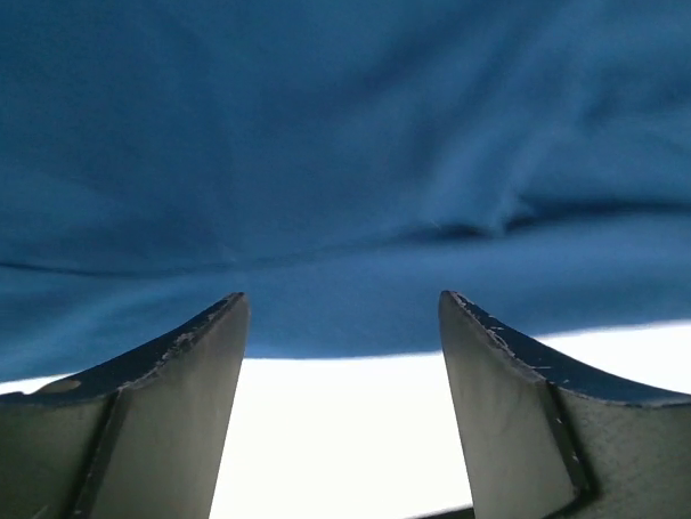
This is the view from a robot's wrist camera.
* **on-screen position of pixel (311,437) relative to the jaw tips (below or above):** below
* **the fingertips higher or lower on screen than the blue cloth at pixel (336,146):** lower
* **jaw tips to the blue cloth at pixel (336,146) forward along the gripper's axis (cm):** 4.6
